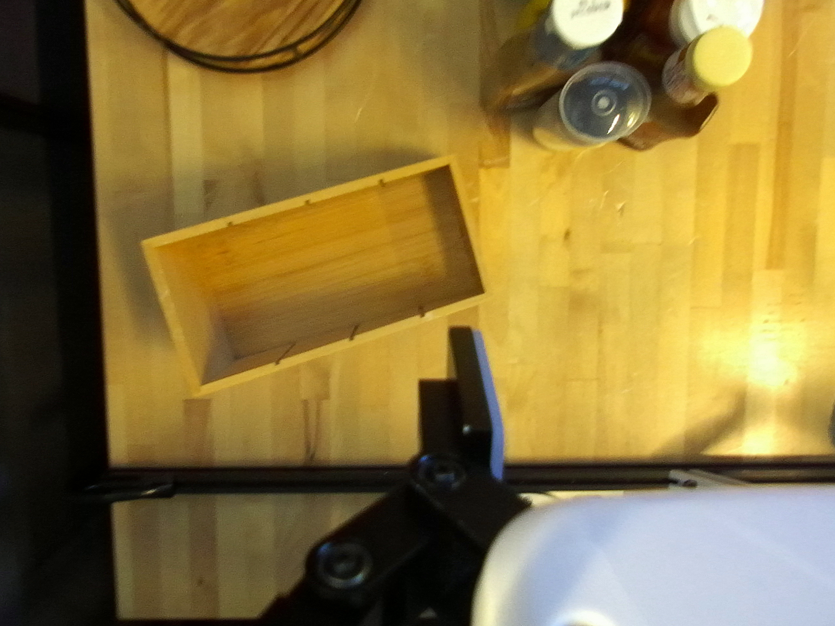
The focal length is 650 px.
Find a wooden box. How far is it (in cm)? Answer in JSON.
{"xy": [292, 279], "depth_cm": 60.0}
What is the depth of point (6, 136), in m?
0.710
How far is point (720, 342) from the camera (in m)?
0.609
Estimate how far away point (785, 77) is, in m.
0.581
